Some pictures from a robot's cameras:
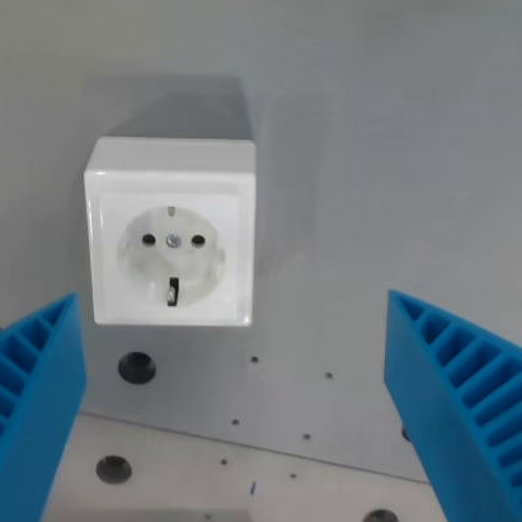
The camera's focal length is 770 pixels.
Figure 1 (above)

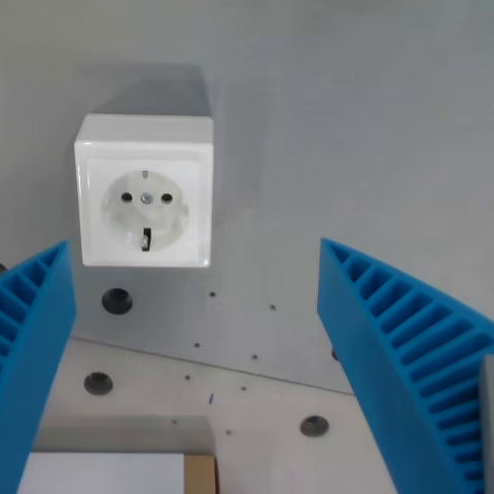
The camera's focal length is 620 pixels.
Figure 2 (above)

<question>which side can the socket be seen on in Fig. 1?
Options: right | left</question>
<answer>left</answer>
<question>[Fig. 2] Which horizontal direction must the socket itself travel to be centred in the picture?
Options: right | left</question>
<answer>right</answer>
